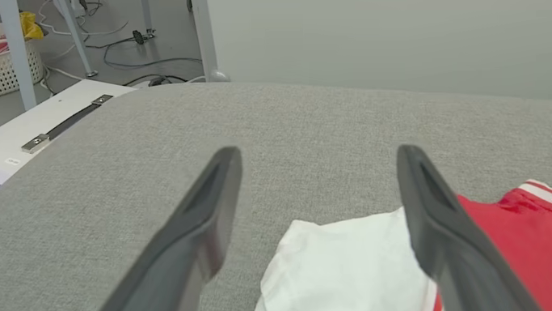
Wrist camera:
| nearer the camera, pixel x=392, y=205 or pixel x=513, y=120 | pixel x=392, y=205 |
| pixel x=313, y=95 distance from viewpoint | 41.6 cm |
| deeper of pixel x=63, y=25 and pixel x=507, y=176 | pixel x=63, y=25 |
